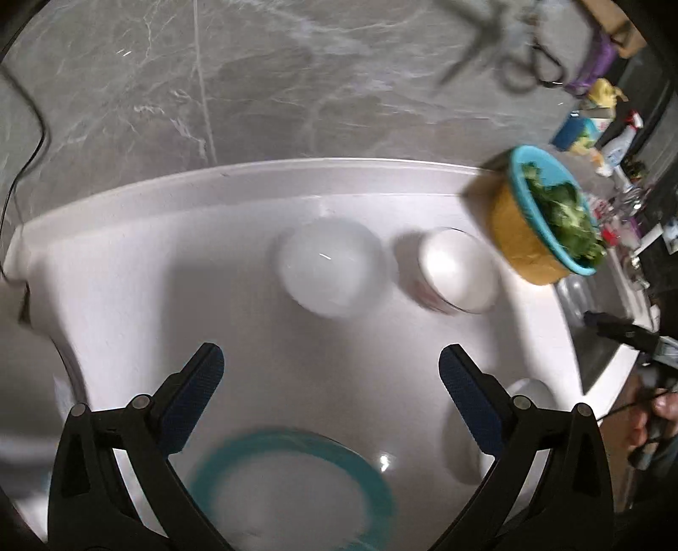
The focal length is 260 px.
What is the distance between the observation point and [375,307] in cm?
28.2

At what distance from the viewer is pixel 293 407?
0.738ft

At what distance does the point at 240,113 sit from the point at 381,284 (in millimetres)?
233

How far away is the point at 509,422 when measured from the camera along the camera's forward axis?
51 millimetres

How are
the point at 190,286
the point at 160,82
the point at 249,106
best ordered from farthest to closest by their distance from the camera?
the point at 190,286, the point at 249,106, the point at 160,82

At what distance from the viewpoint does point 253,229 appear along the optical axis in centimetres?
30.4

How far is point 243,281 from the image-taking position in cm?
27.5

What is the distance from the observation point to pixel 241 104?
0.596 ft

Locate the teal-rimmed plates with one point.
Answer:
[293, 488]

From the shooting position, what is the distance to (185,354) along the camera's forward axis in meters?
0.230

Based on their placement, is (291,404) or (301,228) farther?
(301,228)

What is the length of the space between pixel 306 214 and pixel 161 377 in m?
0.257

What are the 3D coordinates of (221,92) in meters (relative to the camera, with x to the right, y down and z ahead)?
(-0.090, -0.149, 0.165)

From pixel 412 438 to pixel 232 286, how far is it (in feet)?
0.840

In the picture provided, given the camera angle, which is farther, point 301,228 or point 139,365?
point 301,228

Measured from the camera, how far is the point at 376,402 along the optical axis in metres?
0.235

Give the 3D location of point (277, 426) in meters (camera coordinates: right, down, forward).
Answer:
(-0.050, 0.150, 0.216)

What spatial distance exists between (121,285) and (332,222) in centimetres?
28.4
